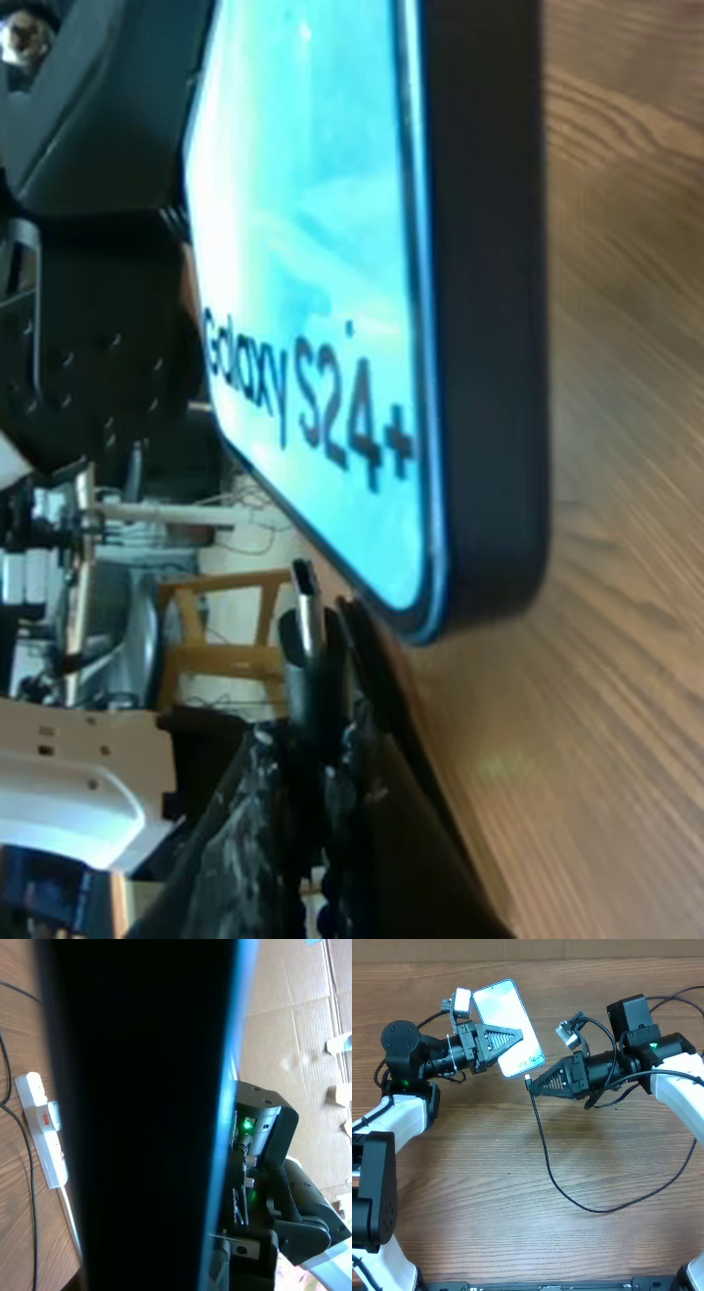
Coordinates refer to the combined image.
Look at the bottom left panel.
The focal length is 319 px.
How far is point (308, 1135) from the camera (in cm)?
94.3
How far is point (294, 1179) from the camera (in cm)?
27.6
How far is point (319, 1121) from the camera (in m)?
0.933
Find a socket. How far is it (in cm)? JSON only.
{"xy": [45, 1130], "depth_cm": 53.6}
